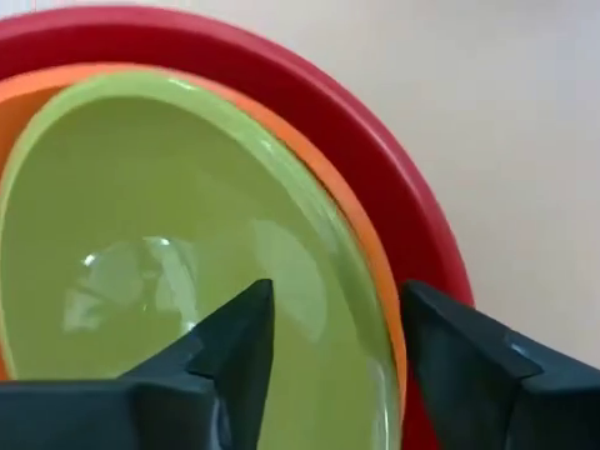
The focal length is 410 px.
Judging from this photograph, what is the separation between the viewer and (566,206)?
0.830ft

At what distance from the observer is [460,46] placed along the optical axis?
0.27 m

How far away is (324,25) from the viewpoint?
27.2 cm

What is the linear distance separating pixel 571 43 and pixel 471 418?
29.7 cm

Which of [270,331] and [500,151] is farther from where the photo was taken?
[500,151]

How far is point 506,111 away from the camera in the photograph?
0.26m

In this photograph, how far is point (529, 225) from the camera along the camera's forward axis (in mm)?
251

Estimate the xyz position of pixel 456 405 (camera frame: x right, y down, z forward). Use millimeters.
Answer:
(30, 34, 76)

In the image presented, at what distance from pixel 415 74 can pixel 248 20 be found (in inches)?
4.62

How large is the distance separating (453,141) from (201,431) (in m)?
0.25

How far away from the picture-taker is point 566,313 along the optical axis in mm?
242

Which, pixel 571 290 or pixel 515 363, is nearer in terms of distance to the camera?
pixel 515 363

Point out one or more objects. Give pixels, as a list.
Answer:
- green bowl (148, 251)

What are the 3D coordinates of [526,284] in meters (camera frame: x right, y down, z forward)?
(0.138, 0.036, 0.245)

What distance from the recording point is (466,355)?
0.234ft

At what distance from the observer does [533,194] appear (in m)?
0.25

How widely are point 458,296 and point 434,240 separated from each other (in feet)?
0.07

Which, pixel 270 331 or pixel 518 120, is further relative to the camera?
pixel 518 120
